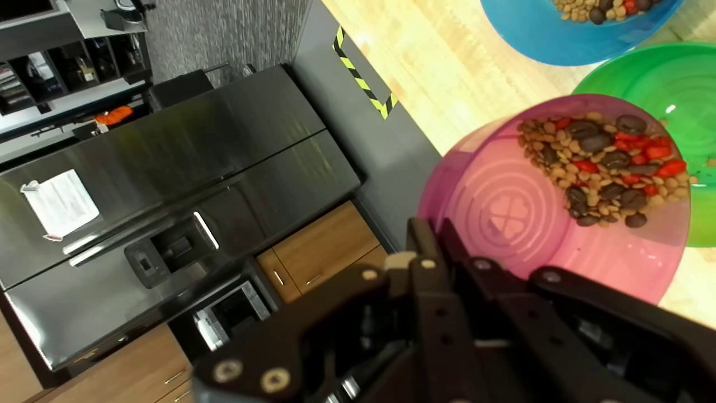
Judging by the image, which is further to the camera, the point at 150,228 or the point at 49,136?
the point at 49,136

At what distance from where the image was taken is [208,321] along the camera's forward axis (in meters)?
2.633

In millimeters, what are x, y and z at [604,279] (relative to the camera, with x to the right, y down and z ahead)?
(118, 37, 197)

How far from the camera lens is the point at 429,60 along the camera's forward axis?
0.385 metres

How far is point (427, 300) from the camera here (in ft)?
0.328

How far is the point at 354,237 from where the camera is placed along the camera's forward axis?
8.747ft

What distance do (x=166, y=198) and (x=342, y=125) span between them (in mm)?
1053

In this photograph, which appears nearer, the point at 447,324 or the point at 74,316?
the point at 447,324

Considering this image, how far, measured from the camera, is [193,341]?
101.84 inches

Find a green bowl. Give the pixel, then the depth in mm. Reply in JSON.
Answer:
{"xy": [655, 75], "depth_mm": 251}

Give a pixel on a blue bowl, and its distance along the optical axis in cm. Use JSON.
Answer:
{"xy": [559, 42], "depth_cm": 25.5}

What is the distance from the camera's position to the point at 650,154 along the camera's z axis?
182mm

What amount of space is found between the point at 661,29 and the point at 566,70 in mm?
63

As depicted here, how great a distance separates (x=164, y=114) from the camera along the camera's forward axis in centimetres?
221.2

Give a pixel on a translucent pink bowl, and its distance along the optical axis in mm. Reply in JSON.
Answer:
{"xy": [505, 216], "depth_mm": 202}

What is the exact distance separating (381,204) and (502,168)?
7.719 ft

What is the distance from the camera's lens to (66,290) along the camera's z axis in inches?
73.10

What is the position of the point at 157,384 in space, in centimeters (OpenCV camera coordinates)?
(-105.5, 96.0, 215.4)

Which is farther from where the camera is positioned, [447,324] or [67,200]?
[67,200]

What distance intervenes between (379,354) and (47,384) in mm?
2393
